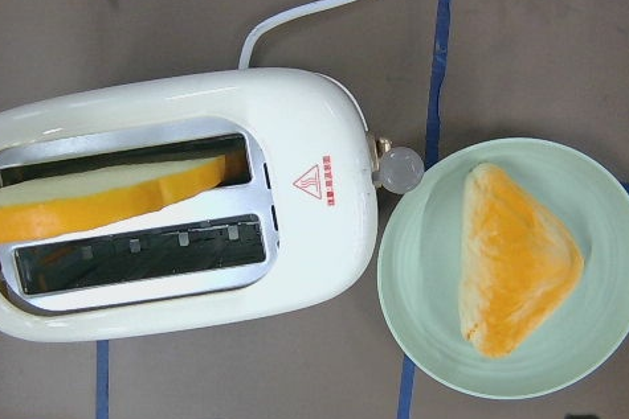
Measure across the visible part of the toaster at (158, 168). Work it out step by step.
Real span ≈ 12.7 cm
Edges: (146, 82), (182, 328)
Span in pixels = √((182 − 146)² + (328 − 82)²) = 249 px
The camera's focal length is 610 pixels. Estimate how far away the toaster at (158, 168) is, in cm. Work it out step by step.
Depth = focal length × real span ÷ span in pixels = 610 × 12.7 ÷ 249 = 31.1 cm
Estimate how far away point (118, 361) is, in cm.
48.9
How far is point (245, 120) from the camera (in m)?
0.299
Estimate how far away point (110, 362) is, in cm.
49.0
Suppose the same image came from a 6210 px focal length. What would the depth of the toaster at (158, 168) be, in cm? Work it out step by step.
Depth = focal length × real span ÷ span in pixels = 6210 × 12.7 ÷ 249 = 316.7 cm
